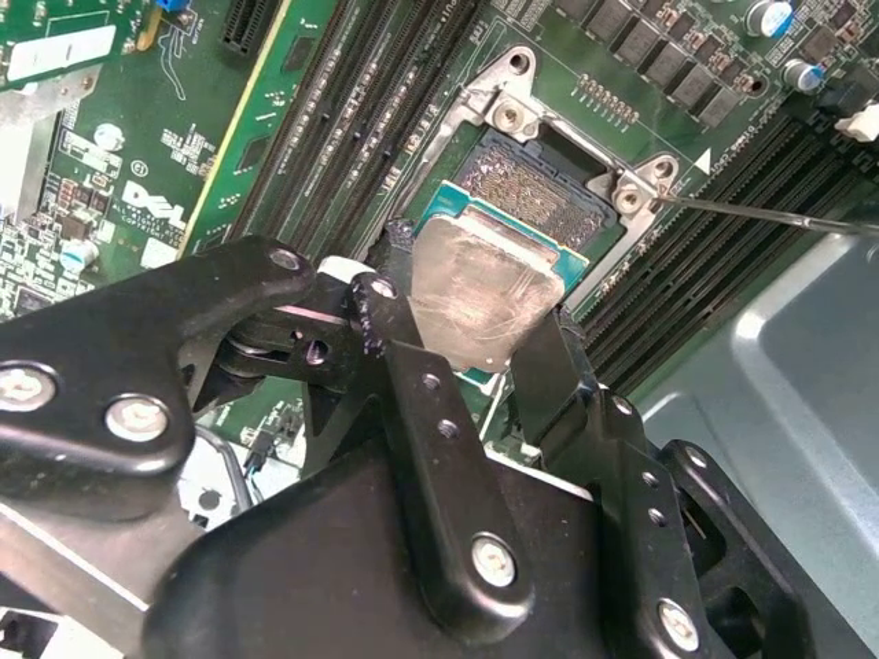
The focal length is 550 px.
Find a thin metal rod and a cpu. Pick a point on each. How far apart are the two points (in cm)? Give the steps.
Thin metal rod: at (769, 216), depth ≈ 17.4 cm
Cpu: at (480, 288), depth ≈ 14.5 cm
Gap across the image ≈ 9.9 cm
Depth gap = 17.4 − 14.5 = 2.9 cm
Straight-line distance = √(gap across the image² + depth gap²) = √(9.9² + 2.9²) = 10.3 cm
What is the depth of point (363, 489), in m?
0.069
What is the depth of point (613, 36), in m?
0.146
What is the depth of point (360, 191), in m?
0.172
